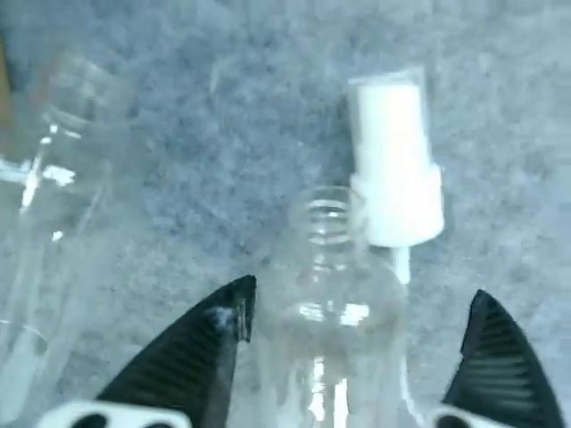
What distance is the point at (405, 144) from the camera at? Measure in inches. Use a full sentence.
The z-distance from the camera to the point at (405, 144) is 4.1 inches.

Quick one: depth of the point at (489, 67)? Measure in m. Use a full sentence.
Measured from the camera, the point at (489, 67) is 0.101 meters away.

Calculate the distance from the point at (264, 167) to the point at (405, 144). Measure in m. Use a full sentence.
The point at (264, 167) and the point at (405, 144) are 0.039 meters apart.

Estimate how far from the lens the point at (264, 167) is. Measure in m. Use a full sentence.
The distance from the camera to the point at (264, 167) is 0.116 meters.

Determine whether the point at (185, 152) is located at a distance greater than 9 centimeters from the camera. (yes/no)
Yes.

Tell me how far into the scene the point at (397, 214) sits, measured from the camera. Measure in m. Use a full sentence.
Looking through the camera, the point at (397, 214) is about 0.110 meters away.

